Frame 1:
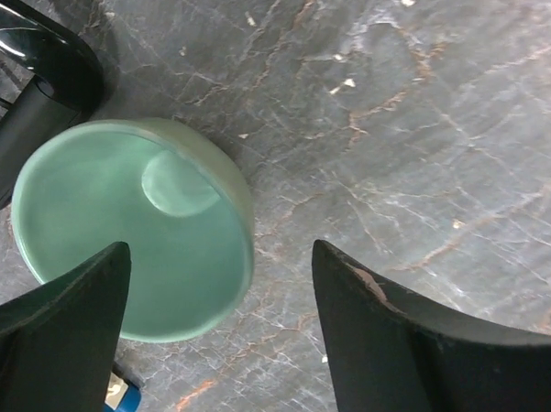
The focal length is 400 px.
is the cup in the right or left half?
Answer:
Left.
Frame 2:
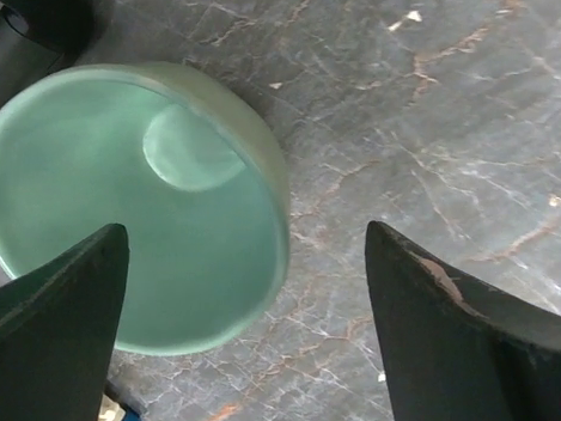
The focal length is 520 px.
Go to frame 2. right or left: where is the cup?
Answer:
Left.
